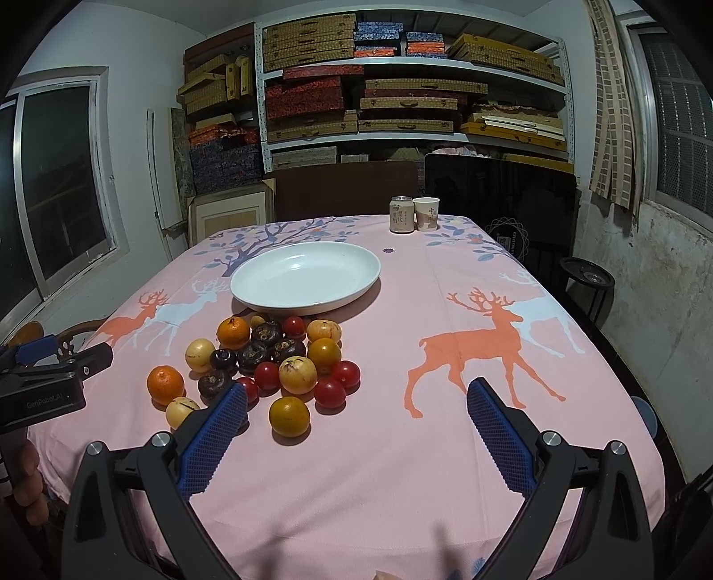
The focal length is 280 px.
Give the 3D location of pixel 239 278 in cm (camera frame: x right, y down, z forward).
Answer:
(-21.1, -4.5, 45.3)

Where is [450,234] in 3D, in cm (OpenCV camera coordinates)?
(23.8, -18.0, 67.1)

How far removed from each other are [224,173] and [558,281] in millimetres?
2345

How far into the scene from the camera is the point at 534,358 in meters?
0.280

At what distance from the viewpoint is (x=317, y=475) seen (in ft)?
0.633

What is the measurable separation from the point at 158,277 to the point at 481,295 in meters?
0.706

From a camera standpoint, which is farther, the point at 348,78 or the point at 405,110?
the point at 405,110

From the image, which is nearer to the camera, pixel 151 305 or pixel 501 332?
pixel 501 332

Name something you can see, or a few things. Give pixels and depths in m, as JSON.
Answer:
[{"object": "empty white plate", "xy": [308, 277], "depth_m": 0.492}, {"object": "paper cup", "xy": [426, 213], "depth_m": 0.673}, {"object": "dark stool", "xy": [586, 279], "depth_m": 1.045}, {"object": "drink can", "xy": [400, 215], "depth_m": 0.672}, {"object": "orange-yellow fruit", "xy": [290, 416], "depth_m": 0.216}]

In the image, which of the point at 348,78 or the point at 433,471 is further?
the point at 348,78

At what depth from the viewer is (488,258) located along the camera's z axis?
51.8 cm

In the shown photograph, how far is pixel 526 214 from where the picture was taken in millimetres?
1315

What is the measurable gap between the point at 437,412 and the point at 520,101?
6.625 ft

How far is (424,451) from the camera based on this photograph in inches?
8.12

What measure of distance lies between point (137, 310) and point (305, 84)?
1.366 m

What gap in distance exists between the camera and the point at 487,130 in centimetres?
116.7

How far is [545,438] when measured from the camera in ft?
0.201

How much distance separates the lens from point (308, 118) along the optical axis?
126.9cm
